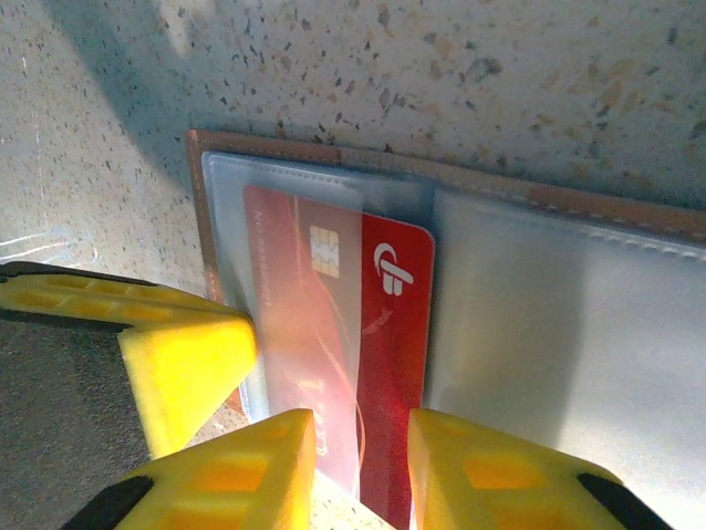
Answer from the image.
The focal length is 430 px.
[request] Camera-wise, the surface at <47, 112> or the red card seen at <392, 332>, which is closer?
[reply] The red card seen at <392, 332> is closer to the camera.
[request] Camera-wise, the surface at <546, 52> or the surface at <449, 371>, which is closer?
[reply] The surface at <546, 52> is closer to the camera.
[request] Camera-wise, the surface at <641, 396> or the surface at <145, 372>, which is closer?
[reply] The surface at <641, 396> is closer to the camera.
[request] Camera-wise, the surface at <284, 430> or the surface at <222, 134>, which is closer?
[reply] The surface at <284, 430> is closer to the camera.
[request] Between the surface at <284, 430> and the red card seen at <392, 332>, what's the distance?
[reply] Straight line: 3.0 centimeters.
